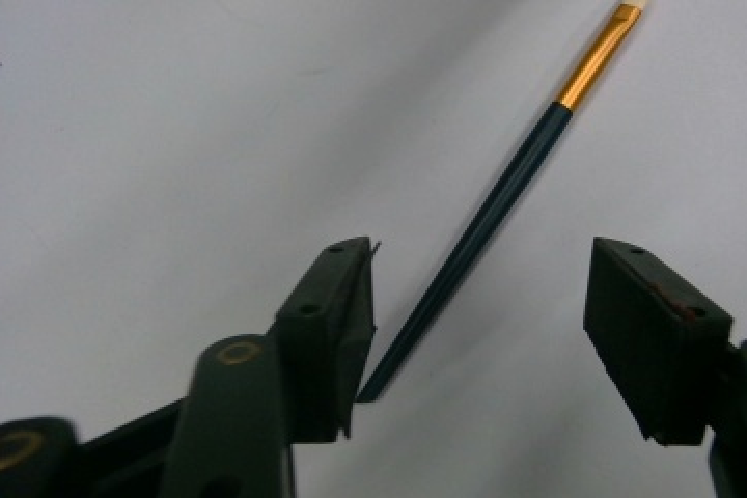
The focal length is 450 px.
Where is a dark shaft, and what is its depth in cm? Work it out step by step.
Pixel: (528, 160)
Edges: (367, 401), (564, 106)
Size in pixels = sqrt((564 - 367)**2 + (401 - 106)**2) = 355 px
Real size ~ 10.8 cm
Depth = focal length * real size / size in pixels = 450 * 10.8 / 355 = 13.7 cm
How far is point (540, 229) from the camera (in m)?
0.138
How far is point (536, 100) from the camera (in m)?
0.138
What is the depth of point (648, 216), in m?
0.136
